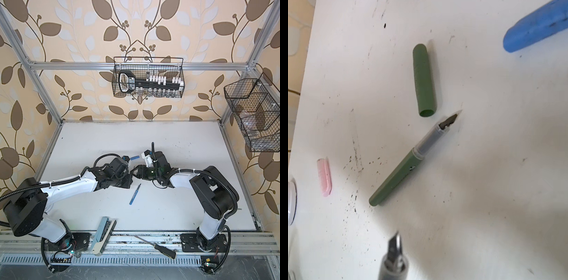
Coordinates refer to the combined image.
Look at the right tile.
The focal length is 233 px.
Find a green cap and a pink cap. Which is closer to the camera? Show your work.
Green cap: at (423, 80), depth ≈ 18.7 cm
Pink cap: at (324, 177), depth ≈ 35.4 cm
Comparison: 18.7 < 35.4
Answer: green cap
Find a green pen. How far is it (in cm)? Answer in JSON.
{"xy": [407, 163], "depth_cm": 19.2}
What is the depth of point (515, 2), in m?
0.142
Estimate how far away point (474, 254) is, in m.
0.148
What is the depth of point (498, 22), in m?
0.150
